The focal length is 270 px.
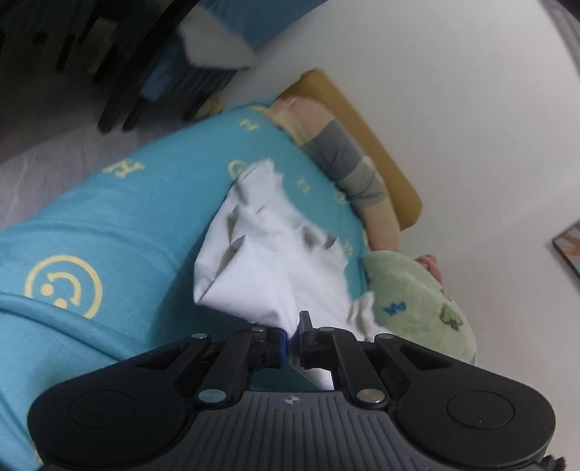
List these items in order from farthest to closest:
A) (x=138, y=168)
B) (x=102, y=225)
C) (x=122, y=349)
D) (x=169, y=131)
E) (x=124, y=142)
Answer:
(x=169, y=131) > (x=124, y=142) > (x=138, y=168) > (x=102, y=225) > (x=122, y=349)

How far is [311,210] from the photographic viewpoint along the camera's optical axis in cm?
61.4

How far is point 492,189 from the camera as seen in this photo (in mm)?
1105

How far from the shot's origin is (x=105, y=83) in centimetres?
76.7

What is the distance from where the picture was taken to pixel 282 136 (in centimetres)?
70.8

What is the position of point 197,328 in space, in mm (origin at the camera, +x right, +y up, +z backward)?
(-96, -83, -253)

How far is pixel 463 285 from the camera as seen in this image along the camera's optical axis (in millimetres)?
1166

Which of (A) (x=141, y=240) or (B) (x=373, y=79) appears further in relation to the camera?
(B) (x=373, y=79)

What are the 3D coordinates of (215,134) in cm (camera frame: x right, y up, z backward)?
(-14.4, 20.9, -46.7)

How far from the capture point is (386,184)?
1.125 m

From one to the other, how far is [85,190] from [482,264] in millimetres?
1537

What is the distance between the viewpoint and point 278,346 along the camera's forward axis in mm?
100

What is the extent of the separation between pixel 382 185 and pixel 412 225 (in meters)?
0.476

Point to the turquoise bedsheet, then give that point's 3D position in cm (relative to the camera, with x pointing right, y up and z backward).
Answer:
(120, 221), at (-18.2, 2.6, -24.5)

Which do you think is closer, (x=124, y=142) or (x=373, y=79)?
(x=124, y=142)

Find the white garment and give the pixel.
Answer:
(268, 250)

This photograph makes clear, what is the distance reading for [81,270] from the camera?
7.39 inches

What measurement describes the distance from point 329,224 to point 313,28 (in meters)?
0.985

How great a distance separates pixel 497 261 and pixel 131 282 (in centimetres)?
147.1
